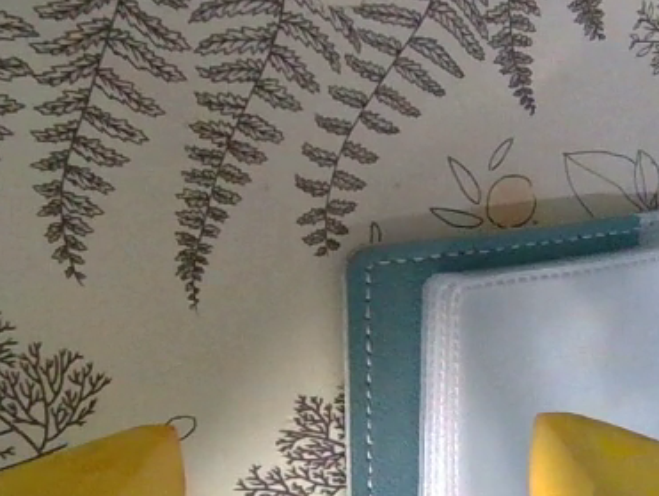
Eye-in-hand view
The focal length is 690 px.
Depth-wise, of the floral tabletop seen at 123,40 and the open dark-teal card holder seen at 382,376, the nearer is the floral tabletop.
Going straight from the floral tabletop seen at 123,40 to the open dark-teal card holder seen at 382,376 covers 0.07 m.
Looking through the camera, the surface at 260,123 is about 0.11 m away.
The picture puts the surface at 453,210 at a depth of 0.12 m.
The real-world distance between the surface at 453,210 and the surface at 118,351 is approximately 0.06 m.
